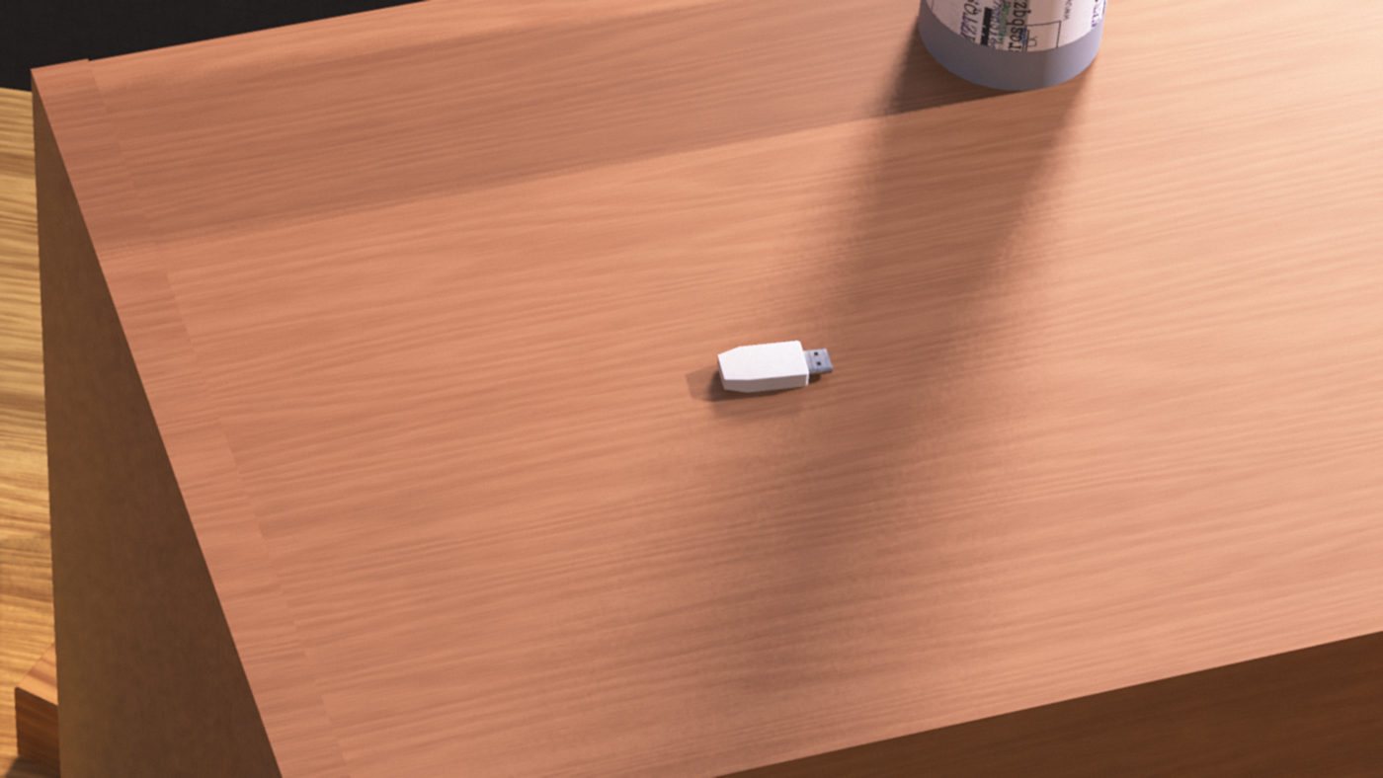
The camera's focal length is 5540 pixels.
i need the depth for the plug at x=771, y=366
~1.46 m.
What's the camera depth reading for point x=955, y=352?
~1.47 m.
Depth of point x=909, y=464 from the viewer?
~1.45 m.
Point x=706, y=616 is how far from the camera?
~1.40 m.
How far away does point x=40, y=500 sit from the point where this was shot?
~2.03 m.
